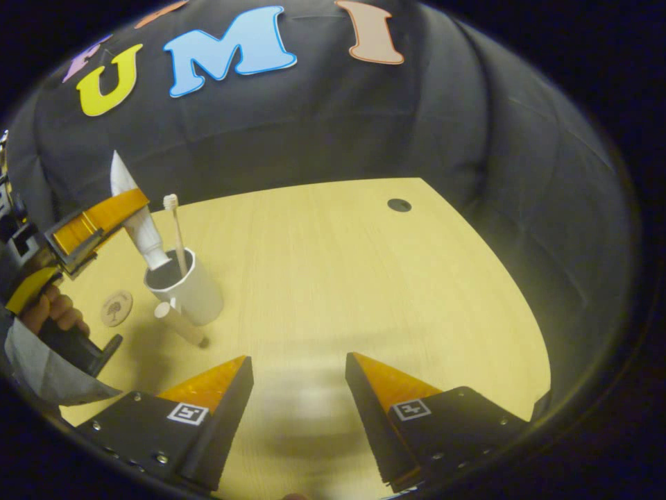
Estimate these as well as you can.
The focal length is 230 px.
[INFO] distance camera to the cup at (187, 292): 223 mm
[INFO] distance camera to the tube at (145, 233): 157 mm
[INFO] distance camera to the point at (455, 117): 472 mm
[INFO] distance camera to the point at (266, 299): 308 mm
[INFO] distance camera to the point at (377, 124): 503 mm
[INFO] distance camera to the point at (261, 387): 206 mm
